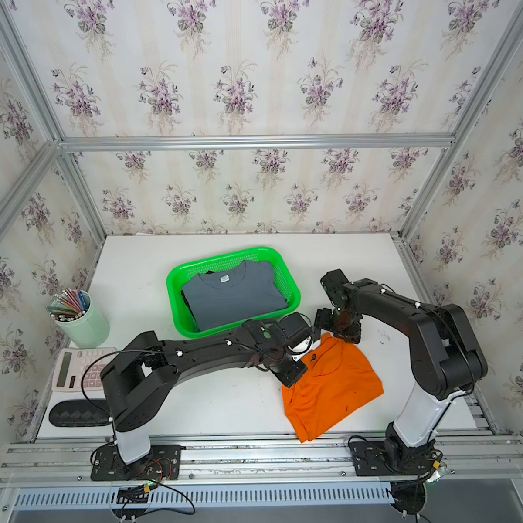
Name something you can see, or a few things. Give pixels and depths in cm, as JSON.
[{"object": "coloured pencils bundle", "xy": [72, 304], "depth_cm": 88.3}, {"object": "small circuit board", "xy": [133, 495], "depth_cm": 73.0}, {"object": "pale green pencil cup", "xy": [74, 311], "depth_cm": 89.2}]
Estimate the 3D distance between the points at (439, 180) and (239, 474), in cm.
105.8
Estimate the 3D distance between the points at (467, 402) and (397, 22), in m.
0.979
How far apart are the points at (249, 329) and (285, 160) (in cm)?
65.7
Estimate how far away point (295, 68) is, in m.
0.844
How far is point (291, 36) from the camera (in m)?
0.791
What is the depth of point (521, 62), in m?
0.768
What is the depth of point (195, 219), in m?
1.217
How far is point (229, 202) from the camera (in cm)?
117.1
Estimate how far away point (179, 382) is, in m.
0.478
